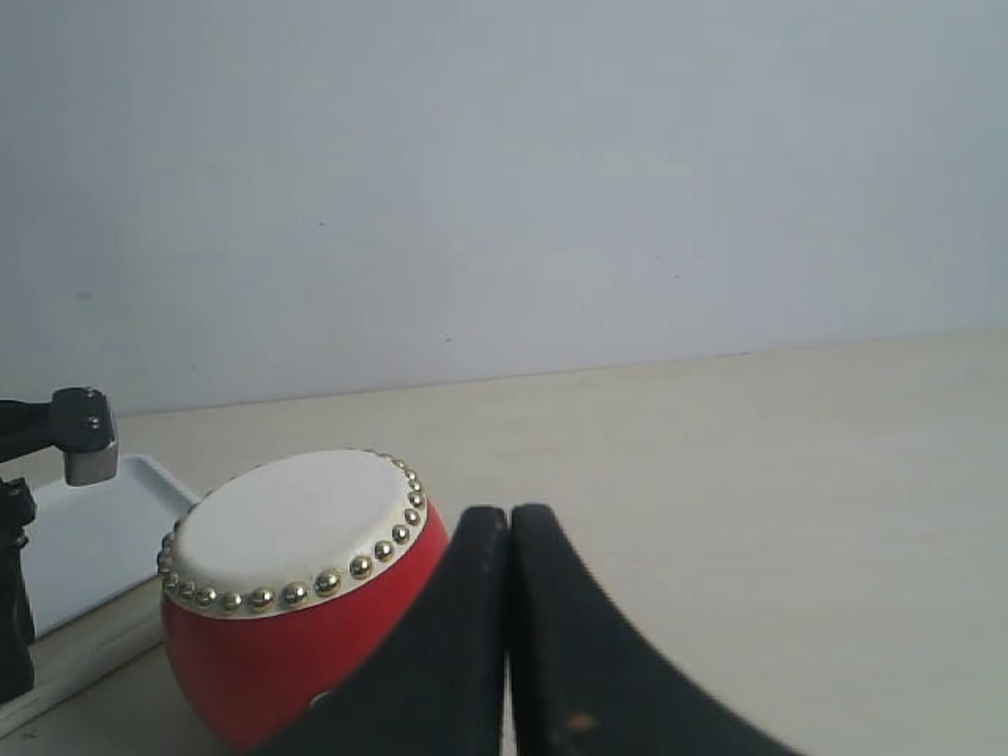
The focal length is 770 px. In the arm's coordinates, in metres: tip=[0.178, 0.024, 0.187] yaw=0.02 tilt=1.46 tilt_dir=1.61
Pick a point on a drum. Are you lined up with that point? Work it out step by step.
Drum: at (285, 638)
Going straight down, the gripper lands: below the image
Offset right in the image: about -0.107 m
Offset up in the image: about 0.135 m
Image right, in the arm's axes = (cos(yaw), sin(yaw)) = (cos(0.02), sin(0.02)) = (1.000, 0.020)
Image up, in the arm's axes = (-sin(yaw), cos(yaw)) = (-0.020, 1.000)
Move = offset right * image right + offset up * image up = -0.107 * (1.000, 0.020) + 0.135 * (-0.020, 1.000) = (-0.110, 0.133) m
New position = tip + move = (0.178, 0.024) + (-0.110, 0.133) = (0.068, 0.157) m
Length of the move = sqrt((-0.110)^2 + 0.133^2) = 0.173 m
Lined up (within 0.02 m)? 0.173 >= 0.02, so no
